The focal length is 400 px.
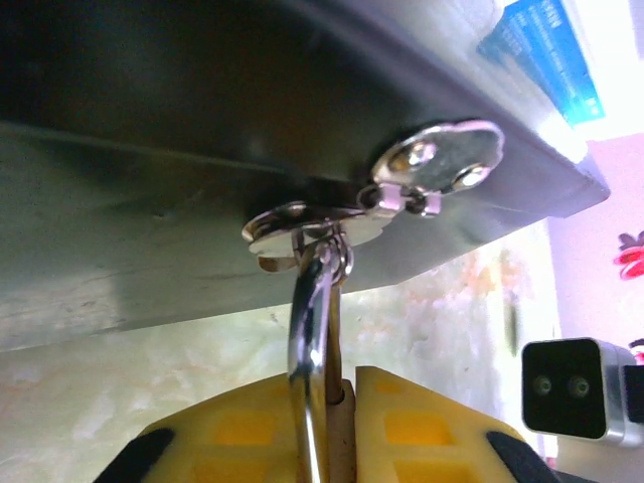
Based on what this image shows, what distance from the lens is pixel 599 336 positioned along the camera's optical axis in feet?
1.98

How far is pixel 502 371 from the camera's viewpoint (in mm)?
381

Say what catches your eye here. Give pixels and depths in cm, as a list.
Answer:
- brass padlock (345,428): 6.9 cm

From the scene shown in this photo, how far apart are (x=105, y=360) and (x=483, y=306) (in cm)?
33.1

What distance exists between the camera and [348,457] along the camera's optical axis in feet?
0.21

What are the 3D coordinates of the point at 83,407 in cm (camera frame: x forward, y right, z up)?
(12.0, -7.3, -5.1)

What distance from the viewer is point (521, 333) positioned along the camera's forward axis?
0.43m

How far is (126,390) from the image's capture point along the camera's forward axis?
130 mm

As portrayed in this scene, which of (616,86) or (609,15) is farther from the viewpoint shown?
(616,86)

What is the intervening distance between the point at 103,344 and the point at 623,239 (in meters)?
0.73

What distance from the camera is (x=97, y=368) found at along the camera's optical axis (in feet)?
0.41

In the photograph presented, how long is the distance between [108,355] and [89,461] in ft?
0.10

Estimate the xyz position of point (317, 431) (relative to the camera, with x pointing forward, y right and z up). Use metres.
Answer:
(0.055, -0.001, -0.026)

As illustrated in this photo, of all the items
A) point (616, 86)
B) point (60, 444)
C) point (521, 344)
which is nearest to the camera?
point (60, 444)

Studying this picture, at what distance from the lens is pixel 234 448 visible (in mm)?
58

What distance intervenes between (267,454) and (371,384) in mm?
29

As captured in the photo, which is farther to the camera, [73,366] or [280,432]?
[73,366]

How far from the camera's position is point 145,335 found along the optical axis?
0.14 metres
